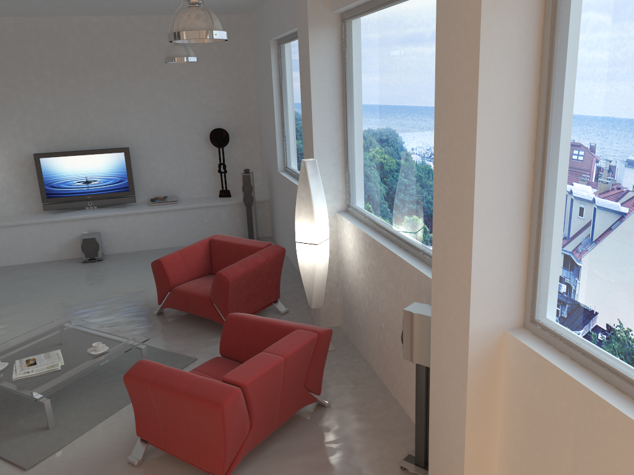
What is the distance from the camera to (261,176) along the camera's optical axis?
30.9 ft

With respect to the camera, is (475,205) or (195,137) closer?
(475,205)

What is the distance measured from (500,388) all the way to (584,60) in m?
1.61

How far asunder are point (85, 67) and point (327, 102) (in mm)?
4998

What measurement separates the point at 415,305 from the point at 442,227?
2.15 feet

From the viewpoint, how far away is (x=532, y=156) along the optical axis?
2512 mm

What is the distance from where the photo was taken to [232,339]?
4257 millimetres

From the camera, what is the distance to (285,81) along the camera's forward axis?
24.2ft

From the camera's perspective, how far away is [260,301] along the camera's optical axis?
228 inches

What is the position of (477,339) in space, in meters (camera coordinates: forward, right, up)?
(2.69, 0.79, -0.50)

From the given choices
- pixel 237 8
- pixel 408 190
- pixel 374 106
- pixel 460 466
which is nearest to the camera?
pixel 460 466

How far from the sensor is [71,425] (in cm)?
414

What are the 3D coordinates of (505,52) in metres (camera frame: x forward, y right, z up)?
(2.35, 0.81, 0.79)

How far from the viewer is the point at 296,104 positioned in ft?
22.8

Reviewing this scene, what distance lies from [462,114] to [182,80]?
277 inches

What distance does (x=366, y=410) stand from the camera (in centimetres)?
418

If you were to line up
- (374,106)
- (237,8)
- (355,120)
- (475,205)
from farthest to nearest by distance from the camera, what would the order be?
(237,8) > (355,120) > (374,106) > (475,205)

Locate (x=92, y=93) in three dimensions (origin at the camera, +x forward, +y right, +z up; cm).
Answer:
(838, -343, 220)

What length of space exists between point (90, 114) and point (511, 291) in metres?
7.60

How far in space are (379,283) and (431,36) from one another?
1912 millimetres

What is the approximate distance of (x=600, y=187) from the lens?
2.18 m

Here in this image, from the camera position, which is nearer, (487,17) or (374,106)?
(487,17)

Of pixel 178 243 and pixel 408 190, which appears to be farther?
pixel 178 243
